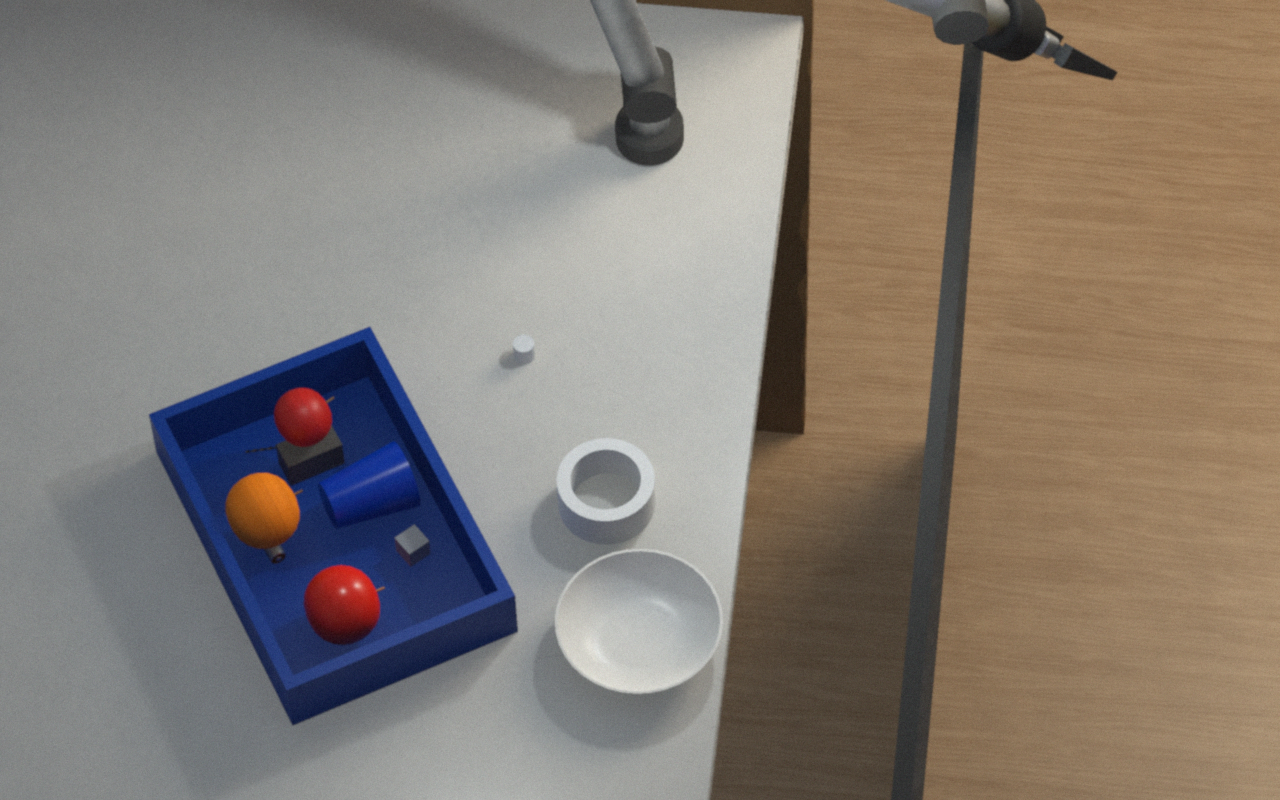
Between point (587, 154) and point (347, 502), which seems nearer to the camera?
point (347, 502)

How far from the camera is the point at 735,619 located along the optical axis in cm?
593.5

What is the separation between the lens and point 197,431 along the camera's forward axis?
501.5 cm

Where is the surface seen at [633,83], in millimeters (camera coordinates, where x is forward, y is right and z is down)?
(5132, -7, -351)

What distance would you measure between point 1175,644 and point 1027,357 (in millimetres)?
475

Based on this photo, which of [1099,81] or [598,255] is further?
[1099,81]

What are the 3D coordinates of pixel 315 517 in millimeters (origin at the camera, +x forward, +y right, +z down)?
(4981, -350, 127)

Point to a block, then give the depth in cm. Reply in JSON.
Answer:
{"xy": [412, 545], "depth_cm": 492.8}

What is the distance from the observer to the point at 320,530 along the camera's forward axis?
16.313 feet

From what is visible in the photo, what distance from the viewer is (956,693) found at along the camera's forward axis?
586.9cm

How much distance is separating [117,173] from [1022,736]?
1.403 meters

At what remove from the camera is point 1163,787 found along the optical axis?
5.789 metres

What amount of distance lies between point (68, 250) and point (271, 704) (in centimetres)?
64.0

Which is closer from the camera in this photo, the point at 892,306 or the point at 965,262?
the point at 965,262

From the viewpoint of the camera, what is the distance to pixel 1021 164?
6.325 m

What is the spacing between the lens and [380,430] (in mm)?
5041

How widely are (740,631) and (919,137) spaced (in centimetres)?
82.5

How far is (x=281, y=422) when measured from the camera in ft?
16.224
